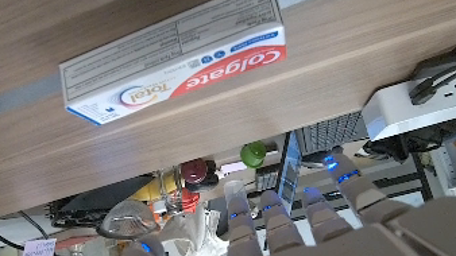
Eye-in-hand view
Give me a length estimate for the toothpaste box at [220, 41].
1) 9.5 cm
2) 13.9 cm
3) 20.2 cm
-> 2
